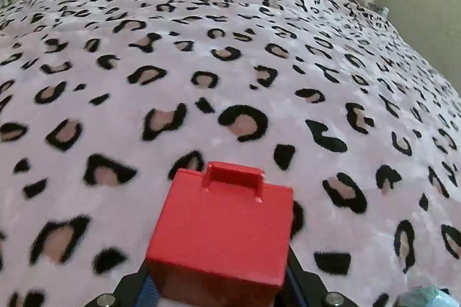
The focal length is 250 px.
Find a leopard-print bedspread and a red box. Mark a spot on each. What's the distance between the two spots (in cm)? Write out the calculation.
Leopard-print bedspread: at (45, 142), depth: about 14.2 cm
Red box: at (217, 253), depth: about 8.3 cm
Offset across the image: about 13.3 cm
Depth offset = 14.2 - 8.3 = 5.9 cm
Straight-line distance = sqrt(offset across the image^2 + depth offset^2) = sqrt(13.3^2 + 5.9^2) = 14.5 cm
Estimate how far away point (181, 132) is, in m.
0.161
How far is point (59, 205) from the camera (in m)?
0.121
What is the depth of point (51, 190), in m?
0.124
